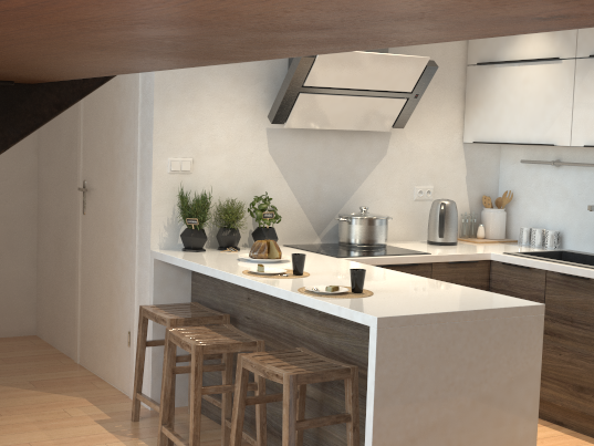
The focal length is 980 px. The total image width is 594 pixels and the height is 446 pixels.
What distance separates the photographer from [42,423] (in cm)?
483

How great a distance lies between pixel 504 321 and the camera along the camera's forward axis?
148 inches

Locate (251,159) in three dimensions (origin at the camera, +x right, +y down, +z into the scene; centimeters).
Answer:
(-25, -35, 537)

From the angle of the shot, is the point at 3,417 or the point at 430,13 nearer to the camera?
the point at 430,13

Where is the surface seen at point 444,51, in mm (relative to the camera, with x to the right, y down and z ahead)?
(887, -1037, 5999)

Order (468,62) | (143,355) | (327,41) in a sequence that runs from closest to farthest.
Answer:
1. (327,41)
2. (143,355)
3. (468,62)

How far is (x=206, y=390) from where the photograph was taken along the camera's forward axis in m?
4.05

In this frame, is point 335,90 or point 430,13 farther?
point 335,90

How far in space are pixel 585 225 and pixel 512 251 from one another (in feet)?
1.57

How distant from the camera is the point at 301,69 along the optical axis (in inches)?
201

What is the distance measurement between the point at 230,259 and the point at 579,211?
2194 millimetres

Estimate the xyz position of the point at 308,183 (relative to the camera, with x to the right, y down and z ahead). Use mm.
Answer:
(61, -226, 5573)

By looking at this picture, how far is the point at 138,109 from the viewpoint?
517 centimetres

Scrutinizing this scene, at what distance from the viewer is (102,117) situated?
566cm

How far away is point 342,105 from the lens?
17.8 ft

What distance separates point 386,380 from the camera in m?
3.48

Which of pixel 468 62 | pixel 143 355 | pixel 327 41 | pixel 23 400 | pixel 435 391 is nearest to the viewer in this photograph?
pixel 327 41

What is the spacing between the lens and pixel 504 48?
19.1 ft

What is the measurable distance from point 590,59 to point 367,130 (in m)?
1.25

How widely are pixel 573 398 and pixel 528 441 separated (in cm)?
131

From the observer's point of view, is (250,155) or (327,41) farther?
(250,155)

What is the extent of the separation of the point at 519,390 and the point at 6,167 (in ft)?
13.6

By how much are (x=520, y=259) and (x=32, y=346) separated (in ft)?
10.6
